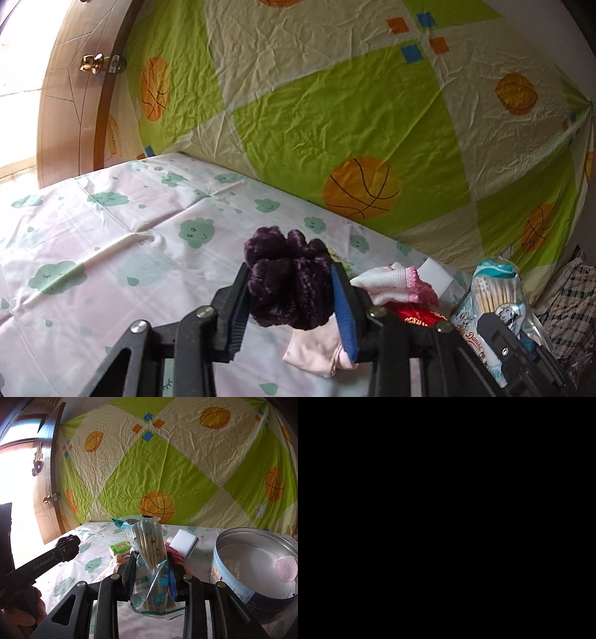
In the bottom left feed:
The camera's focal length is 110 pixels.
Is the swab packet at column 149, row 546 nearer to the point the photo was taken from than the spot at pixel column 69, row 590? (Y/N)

Y

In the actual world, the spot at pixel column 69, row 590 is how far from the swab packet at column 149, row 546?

230 millimeters

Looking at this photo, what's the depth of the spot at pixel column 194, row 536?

251 millimeters

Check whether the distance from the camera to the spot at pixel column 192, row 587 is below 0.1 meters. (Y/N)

Y

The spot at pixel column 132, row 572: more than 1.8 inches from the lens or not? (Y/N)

Y

